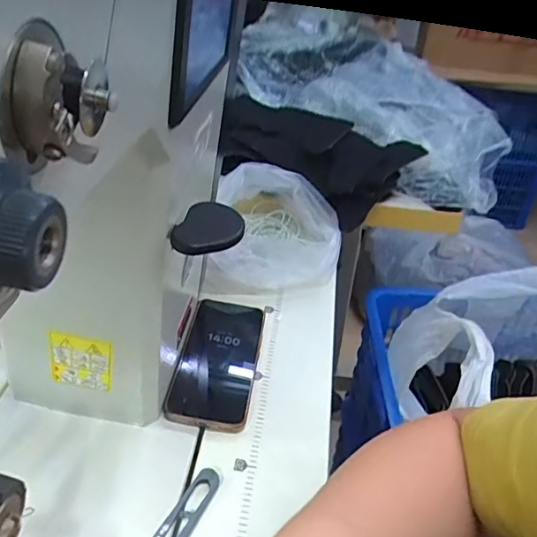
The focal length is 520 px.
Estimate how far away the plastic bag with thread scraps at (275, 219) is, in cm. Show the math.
Edges: (210, 256), (339, 256)
Physical span ≈ 16.2 cm
Span in pixels = 339 − 210 = 129 px
Distance from the camera = focal length × physical span ÷ span in pixels = 520 × 16.2 ÷ 129 = 65.3 cm
